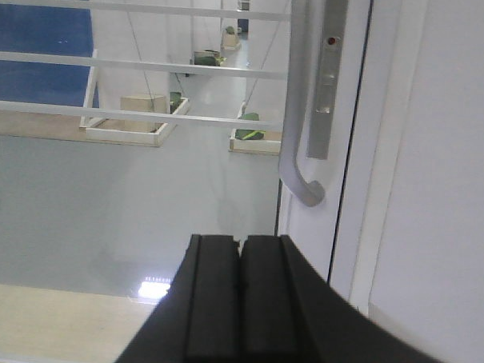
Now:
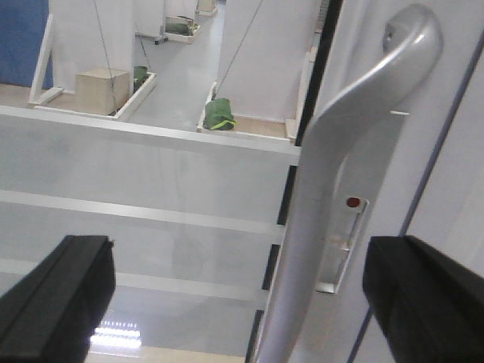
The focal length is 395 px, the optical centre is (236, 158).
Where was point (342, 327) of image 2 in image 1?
[334, 123]
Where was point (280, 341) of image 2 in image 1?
[293, 113]
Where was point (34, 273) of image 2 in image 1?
on the gripper
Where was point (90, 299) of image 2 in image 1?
on the gripper
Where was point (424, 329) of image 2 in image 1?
on the gripper
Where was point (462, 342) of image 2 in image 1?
on the gripper
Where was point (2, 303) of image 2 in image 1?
on the gripper
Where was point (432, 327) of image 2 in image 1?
on the gripper
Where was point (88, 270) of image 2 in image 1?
on the gripper
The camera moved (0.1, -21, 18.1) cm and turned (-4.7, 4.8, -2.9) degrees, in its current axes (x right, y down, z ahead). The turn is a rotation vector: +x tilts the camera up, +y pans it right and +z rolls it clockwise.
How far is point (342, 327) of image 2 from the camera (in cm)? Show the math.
Same point in image 1: (334, 123)
Lens distortion: small
With the camera's turn undone = (334, 123) rotated by (4.7, -4.8, 2.9) degrees = (303, 95)
Disparity in y = 95 - 327 = -232 px
Pixels from centre = 95 - 158 = -63 px
Depth = (focal length * move down - pixels from centre * move ahead) / disparity = (395 * (-21) - (-63) * 18.1) / (-232) = (-8295 - (-1140.3)) / (-232) = -7154.7 / (-232) = 30.8 cm
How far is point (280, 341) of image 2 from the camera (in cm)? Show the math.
Same point in image 1: (293, 113)
Lens distortion: small
With the camera's turn undone = (293, 113) rotated by (4.7, -4.8, 2.9) degrees = (263, 82)
Disparity in y = 82 - 341 = -259 px
Pixels from centre = 82 - 158 = -76 px
Depth = (focal length * move down - pixels from centre * move ahead) / disparity = (395 * (-21) - (-76) * 18.1) / (-259) = (-8295 - (-1375.6)) / (-259) = -6919.4 / (-259) = 26.7 cm
